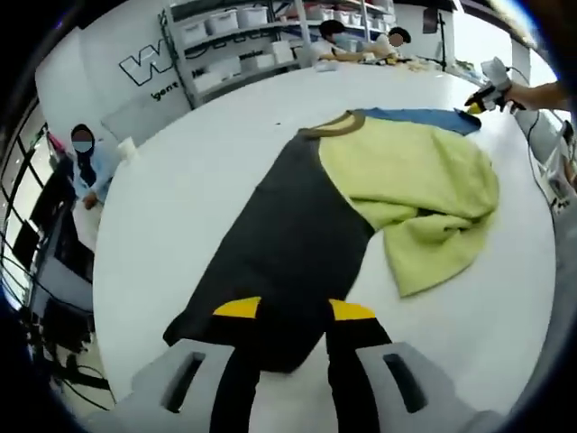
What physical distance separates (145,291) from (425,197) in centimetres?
33.7

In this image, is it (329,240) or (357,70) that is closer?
(329,240)

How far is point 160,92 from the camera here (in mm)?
1486

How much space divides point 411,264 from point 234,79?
214.1 cm

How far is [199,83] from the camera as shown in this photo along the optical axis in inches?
53.38

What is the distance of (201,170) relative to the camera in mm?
300

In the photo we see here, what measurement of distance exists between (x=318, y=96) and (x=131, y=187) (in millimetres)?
545

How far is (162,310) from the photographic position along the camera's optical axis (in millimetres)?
152

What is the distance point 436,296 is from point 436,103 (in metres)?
0.559

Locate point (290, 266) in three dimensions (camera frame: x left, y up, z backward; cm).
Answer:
(0.1, -4.3, -16.0)

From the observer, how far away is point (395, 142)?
0.247 metres

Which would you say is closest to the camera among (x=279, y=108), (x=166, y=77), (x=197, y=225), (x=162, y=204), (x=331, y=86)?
(x=197, y=225)

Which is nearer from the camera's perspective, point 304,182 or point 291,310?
point 291,310

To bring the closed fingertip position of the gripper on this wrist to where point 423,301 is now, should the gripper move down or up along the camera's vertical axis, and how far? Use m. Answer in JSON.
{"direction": "down", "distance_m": 0.020}

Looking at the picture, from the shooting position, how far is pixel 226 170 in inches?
11.03

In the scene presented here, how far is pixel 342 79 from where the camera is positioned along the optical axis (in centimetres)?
56.5

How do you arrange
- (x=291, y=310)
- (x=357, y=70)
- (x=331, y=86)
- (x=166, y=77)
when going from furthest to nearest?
1. (x=166, y=77)
2. (x=357, y=70)
3. (x=331, y=86)
4. (x=291, y=310)

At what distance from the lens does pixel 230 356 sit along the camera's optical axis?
5.3cm

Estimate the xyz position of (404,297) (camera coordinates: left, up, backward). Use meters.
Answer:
(-0.092, -0.066, -0.127)

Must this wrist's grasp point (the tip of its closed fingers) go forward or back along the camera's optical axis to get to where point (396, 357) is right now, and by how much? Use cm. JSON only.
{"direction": "back", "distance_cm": 7.4}

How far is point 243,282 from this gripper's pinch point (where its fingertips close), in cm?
5.4

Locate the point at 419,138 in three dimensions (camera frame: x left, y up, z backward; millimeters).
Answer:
(-213, 129, -248)

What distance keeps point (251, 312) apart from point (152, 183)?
38.1 cm

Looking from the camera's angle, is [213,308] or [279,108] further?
[279,108]

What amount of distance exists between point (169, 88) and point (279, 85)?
6.342ft

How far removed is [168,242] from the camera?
0.690ft

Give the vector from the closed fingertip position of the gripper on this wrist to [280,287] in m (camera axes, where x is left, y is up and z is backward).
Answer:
(0.007, -0.008, -0.026)
